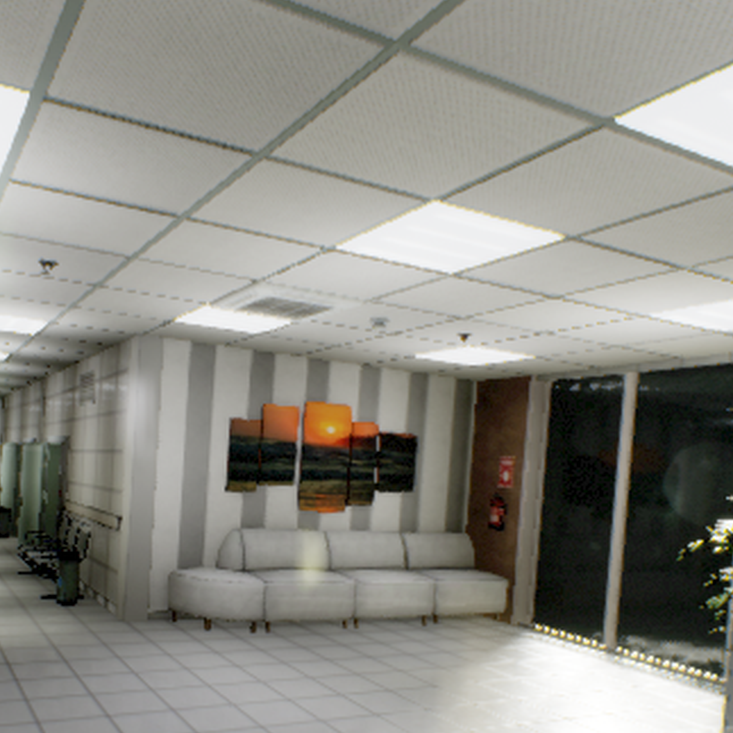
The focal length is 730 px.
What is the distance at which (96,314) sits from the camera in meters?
7.08

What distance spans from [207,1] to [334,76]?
584 mm

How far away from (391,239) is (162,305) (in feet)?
9.09

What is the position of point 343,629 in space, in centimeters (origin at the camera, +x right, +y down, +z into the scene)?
(-27, 314, 833)

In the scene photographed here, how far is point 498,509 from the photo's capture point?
10.0 m

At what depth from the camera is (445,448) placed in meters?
10.5

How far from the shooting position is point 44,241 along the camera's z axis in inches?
190

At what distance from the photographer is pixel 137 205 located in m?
4.13

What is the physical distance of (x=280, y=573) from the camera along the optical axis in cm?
824

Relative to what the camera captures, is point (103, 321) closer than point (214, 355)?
Yes

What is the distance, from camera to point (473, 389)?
10.9 meters

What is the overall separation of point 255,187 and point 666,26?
1.92 m

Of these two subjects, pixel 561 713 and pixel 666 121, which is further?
pixel 561 713

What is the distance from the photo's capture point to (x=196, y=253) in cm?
501

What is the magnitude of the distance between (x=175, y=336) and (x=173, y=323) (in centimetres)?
80

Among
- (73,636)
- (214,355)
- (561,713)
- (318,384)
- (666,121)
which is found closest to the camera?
(666,121)

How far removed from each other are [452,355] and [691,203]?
4.77 metres

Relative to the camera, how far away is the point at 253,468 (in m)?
8.71

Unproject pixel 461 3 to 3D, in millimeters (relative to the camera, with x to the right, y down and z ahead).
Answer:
(250, -1057, 2501)

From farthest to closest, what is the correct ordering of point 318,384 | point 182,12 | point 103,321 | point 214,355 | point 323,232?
point 318,384 → point 214,355 → point 103,321 → point 323,232 → point 182,12

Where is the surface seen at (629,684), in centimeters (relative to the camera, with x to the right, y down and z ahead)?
(251, 310, 715)

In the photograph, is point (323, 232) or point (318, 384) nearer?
point (323, 232)

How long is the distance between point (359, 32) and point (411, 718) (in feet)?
15.4
